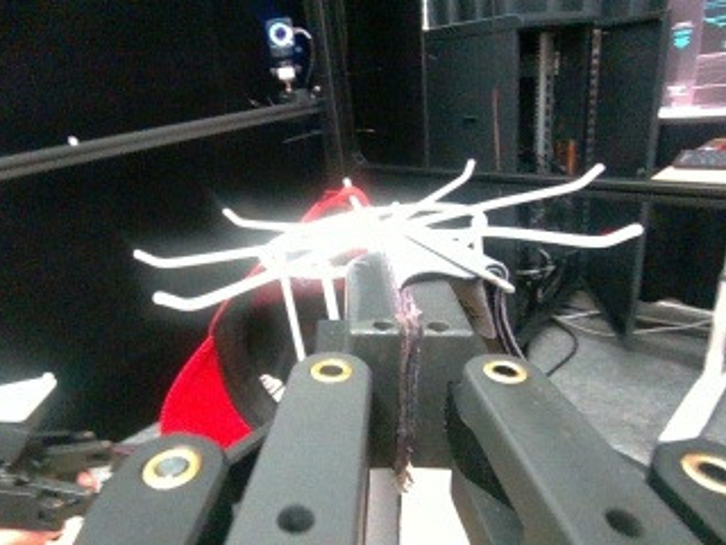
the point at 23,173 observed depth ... 0.98 m
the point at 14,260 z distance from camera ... 1.04 m
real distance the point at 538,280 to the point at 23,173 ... 1.64 m
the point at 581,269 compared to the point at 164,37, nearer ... The point at 164,37
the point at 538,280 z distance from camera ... 1.88 m
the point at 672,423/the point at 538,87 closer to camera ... The point at 672,423
